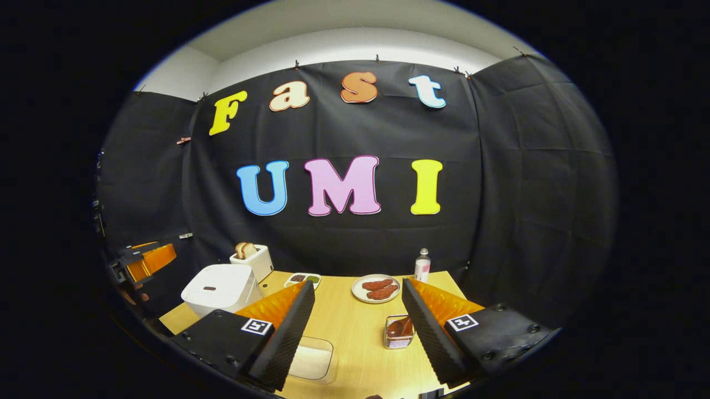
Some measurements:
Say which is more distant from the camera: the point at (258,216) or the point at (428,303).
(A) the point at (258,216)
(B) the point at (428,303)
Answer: A
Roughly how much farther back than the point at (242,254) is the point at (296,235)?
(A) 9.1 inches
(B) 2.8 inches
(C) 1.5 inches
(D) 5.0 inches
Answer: A
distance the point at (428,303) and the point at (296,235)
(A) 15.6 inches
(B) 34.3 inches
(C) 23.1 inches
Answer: B
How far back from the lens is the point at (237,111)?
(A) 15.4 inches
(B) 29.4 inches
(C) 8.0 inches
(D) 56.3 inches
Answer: B
